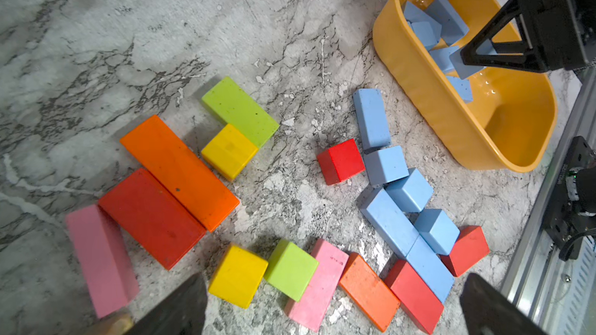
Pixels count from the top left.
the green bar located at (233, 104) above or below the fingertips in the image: Above.
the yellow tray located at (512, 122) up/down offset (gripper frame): Down 5 centimeters.
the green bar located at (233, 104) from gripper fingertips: 16 centimeters.
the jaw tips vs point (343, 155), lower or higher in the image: Lower.
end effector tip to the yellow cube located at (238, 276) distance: 11 centimeters.
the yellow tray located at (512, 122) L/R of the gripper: Right.
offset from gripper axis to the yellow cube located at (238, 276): Left 6 centimeters, down 7 centimeters.
